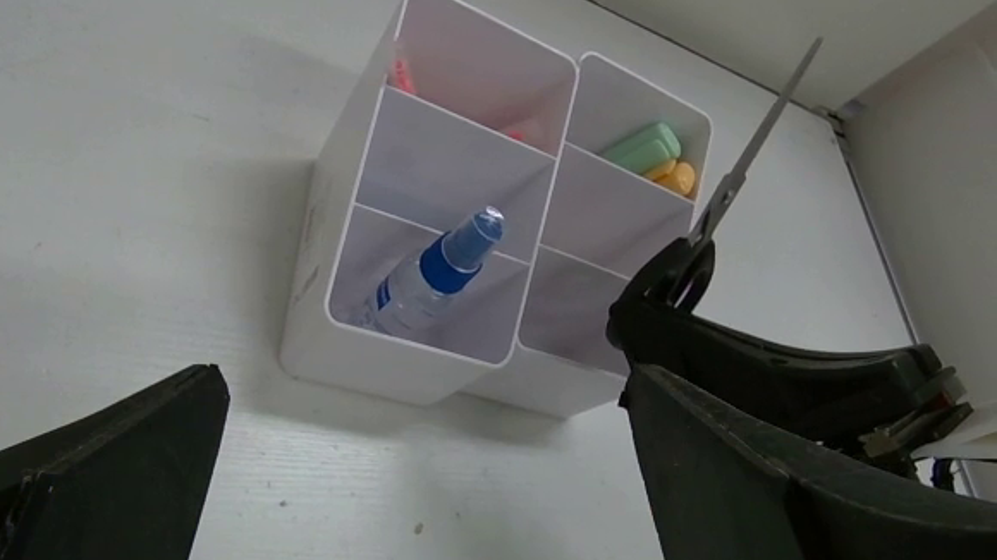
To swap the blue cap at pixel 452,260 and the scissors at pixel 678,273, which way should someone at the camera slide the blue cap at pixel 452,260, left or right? right
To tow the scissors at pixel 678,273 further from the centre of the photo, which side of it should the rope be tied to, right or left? right
